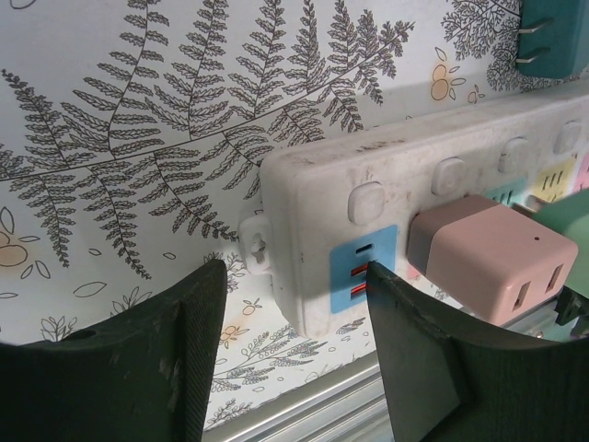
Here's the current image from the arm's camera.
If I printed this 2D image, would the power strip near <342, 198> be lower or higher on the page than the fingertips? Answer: Higher
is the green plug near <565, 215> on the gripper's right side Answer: Yes
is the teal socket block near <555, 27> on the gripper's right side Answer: Yes
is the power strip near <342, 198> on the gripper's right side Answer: Yes
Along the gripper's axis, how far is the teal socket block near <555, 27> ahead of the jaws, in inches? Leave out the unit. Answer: 3.7
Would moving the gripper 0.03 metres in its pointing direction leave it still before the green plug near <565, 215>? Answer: No
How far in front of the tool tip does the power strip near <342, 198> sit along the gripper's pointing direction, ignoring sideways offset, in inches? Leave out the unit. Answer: 0.3
